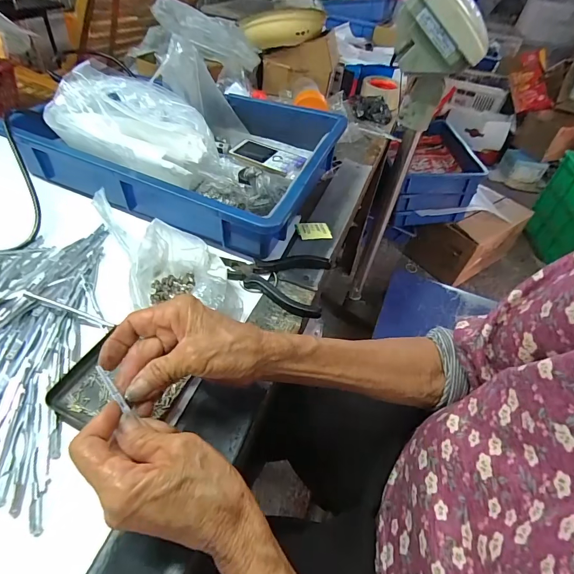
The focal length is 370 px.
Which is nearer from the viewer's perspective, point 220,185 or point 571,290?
point 571,290

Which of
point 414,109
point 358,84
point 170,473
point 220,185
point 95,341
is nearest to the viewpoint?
point 170,473

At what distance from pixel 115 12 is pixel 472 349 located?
156.6 cm

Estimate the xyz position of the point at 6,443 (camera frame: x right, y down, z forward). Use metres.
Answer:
(-0.215, 0.119, 0.277)

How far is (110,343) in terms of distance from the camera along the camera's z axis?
10.49 inches

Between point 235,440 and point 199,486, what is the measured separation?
0.090m

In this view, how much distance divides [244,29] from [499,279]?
1.356 m

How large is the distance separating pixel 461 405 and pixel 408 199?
107.7 centimetres

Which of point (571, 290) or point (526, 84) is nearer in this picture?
point (571, 290)

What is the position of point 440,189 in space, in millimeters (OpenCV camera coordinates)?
(506, -326, 1221)

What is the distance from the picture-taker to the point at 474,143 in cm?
230.6

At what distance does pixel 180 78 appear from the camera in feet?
1.813

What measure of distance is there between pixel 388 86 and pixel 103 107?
0.732 m

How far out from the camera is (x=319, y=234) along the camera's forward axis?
0.503 metres

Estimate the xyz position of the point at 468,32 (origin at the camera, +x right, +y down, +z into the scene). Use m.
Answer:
(0.290, -0.410, 0.584)

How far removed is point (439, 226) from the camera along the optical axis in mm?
1407

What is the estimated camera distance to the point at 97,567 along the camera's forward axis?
0.228m

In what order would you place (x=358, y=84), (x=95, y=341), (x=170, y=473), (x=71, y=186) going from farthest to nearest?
1. (x=358, y=84)
2. (x=71, y=186)
3. (x=95, y=341)
4. (x=170, y=473)

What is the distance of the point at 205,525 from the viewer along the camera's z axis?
19.8 centimetres

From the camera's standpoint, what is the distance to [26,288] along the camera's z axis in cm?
37.3

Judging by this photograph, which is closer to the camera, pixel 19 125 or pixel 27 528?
pixel 27 528

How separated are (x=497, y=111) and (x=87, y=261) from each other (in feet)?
8.896

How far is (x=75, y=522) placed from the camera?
24.8 centimetres
